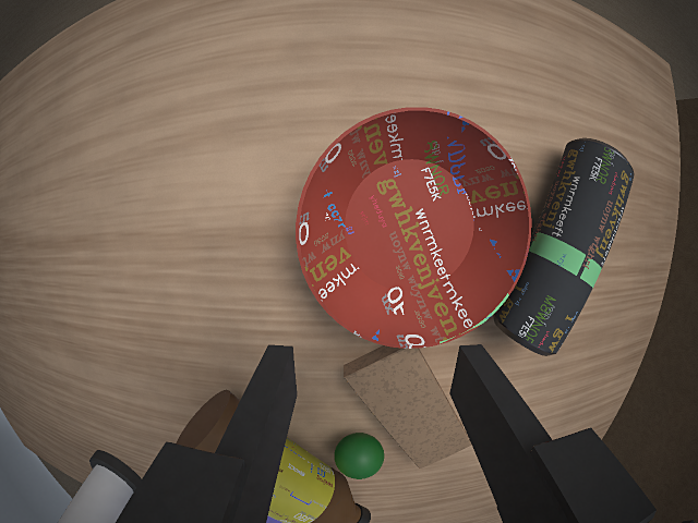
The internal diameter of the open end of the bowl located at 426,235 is 12.1 cm.
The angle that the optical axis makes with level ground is 75°.
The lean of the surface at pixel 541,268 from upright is 24°.
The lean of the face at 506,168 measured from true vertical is 32°.
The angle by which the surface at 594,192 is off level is 39°.
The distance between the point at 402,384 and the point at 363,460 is 6.8 cm.
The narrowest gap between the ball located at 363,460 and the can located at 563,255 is 12.6 cm.
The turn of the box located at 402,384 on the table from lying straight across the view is 60°.
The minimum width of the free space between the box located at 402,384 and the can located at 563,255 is 5.2 cm.
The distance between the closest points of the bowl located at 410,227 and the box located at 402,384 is 1.8 cm.
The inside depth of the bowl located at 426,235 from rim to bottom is 2.8 cm.
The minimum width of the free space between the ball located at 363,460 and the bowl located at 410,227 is 9.8 cm.
